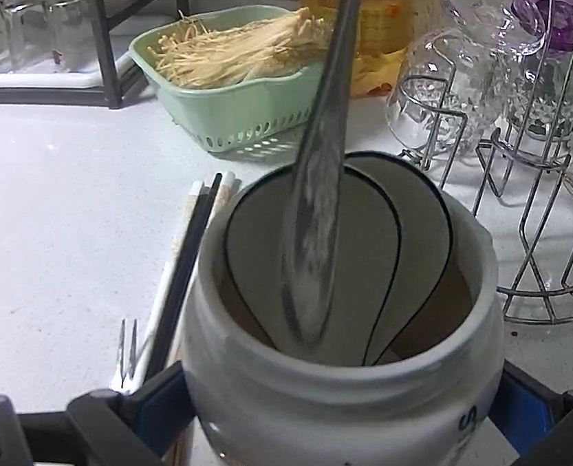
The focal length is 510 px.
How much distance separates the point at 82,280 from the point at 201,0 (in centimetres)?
35.9

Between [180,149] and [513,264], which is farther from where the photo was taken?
[180,149]

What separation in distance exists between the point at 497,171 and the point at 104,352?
0.871ft

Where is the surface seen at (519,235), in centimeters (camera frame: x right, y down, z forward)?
(13.8, 0.1, 28.2)

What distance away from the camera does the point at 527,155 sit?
297 mm

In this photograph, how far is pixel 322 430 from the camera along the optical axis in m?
0.080

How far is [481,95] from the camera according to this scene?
10.42 inches

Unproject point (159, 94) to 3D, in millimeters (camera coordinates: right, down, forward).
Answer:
(-88, -94, 334)

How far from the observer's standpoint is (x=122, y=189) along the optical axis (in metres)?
0.329

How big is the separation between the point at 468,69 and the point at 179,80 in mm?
201

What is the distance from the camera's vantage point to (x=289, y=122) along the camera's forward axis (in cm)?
35.2

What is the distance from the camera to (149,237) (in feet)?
0.965

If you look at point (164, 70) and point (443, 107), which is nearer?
point (443, 107)

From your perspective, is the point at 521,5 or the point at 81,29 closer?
the point at 521,5

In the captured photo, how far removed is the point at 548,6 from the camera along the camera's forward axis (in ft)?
0.747

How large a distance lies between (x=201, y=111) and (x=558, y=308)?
238mm

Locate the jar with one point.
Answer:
(344, 371)

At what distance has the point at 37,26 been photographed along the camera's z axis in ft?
1.425
